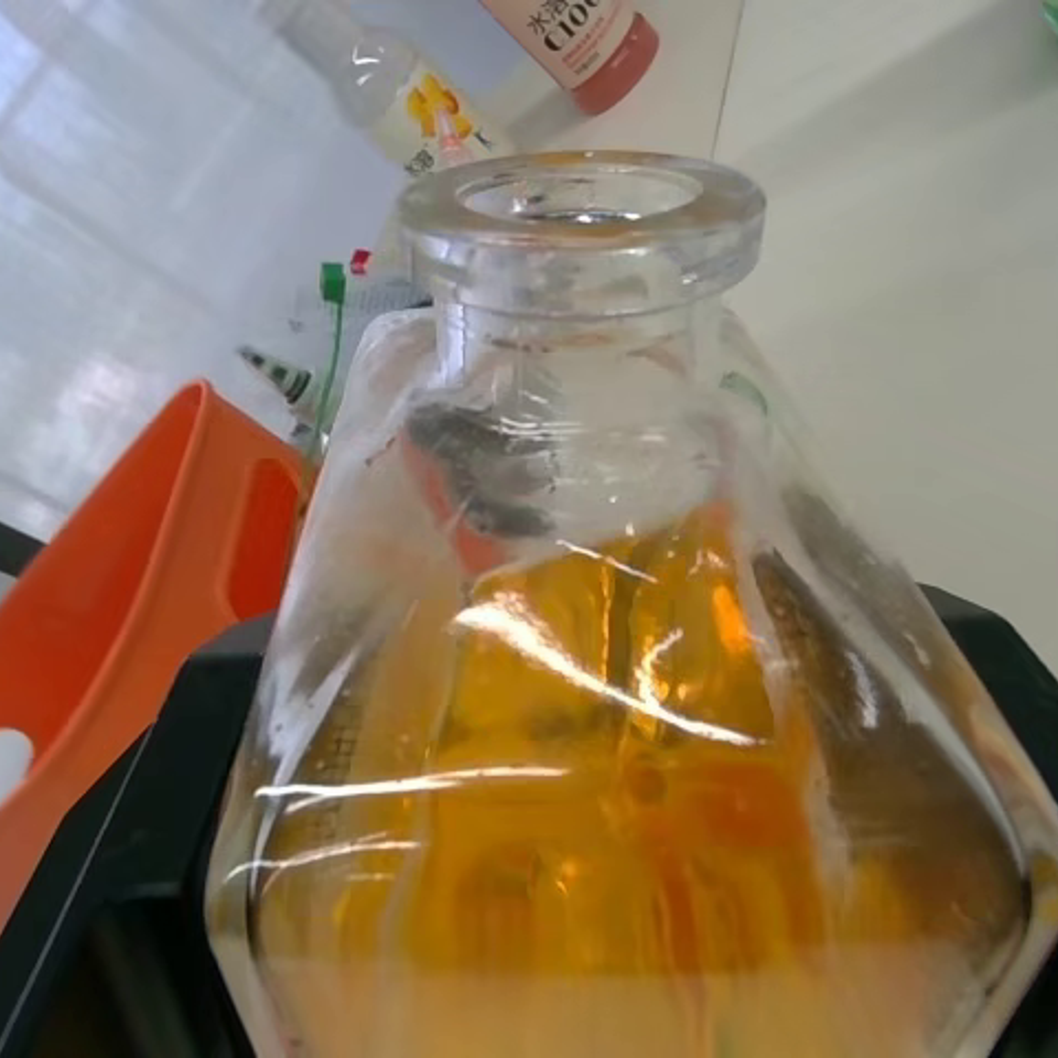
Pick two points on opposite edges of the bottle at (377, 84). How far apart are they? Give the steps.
Real size ≈ 5.5 cm
Opposite edges: (348, 116), (412, 49)
Apparent size = √((412 − 348)² + (116 − 49)²) = 93 px
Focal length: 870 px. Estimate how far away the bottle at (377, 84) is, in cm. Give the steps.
Distance = focal length × real size ÷ apparent size = 870 × 5.5 ÷ 93 = 51.5 cm
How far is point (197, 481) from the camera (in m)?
0.29
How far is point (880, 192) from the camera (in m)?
0.31
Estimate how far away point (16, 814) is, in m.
0.26
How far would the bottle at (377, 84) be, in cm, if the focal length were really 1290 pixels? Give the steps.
Distance = focal length × real size ÷ apparent size = 1290 × 5.5 ÷ 93 = 76.3 cm
